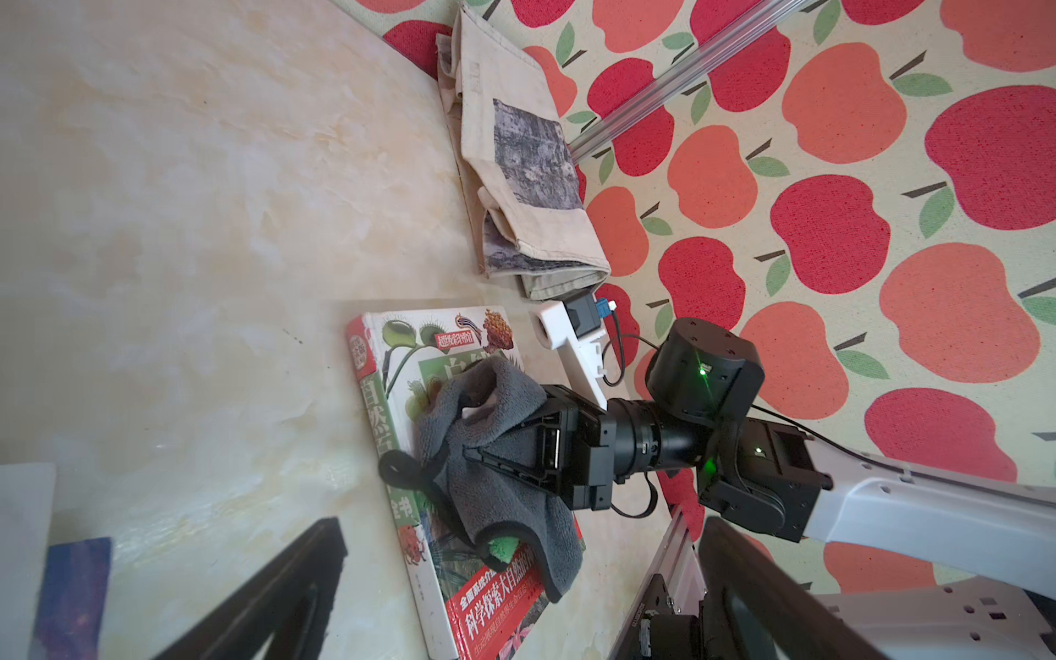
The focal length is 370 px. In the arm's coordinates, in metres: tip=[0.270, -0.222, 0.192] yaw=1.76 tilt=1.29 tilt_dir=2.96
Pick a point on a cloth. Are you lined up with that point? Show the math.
Cloth: at (493, 501)
Where the gripper would land if it went straight down: (239, 574)
Gap right in the image ≈ 0.106 m
Gap up in the image ≈ 0.040 m
Image right, in the arm's axes = (cos(yaw), sin(yaw)) = (cos(1.76), sin(1.76)) = (-0.188, 0.982)
Image up, in the arm's axes = (-sin(yaw), cos(yaw)) = (-0.982, -0.188)
Move = gap right · image right + gap up · image up = 0.106 · (-0.188, 0.982) + 0.040 · (-0.982, -0.188) = (-0.059, 0.097) m
New position = tip + move = (0.270, -0.222) + (-0.059, 0.097) = (0.211, -0.125) m
Length of the move = √((-0.059)² + 0.097²) = 0.114 m
Lined up (within 0.02 m)? 0.114 ≥ 0.02, so no
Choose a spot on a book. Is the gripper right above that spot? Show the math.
Book: at (490, 606)
Where the gripper would land if it went straight down: (239, 574)
Gap right in the image ≈ 0.156 m
Gap up in the image ≈ -0.010 m
Image right, in the arm's axes = (cos(yaw), sin(yaw)) = (cos(1.76), sin(1.76)) = (-0.188, 0.982)
Image up, in the arm's axes = (-sin(yaw), cos(yaw)) = (-0.982, -0.188)
Move = gap right · image right + gap up · image up = 0.156 · (-0.188, 0.982) + (-0.010) · (-0.982, -0.188) = (-0.020, 0.155) m
New position = tip + move = (0.270, -0.222) + (-0.020, 0.155) = (0.250, -0.067) m
Length of the move = √((-0.020)² + 0.155²) = 0.156 m
Lined up (within 0.02 m)? 0.156 ≥ 0.02, so no
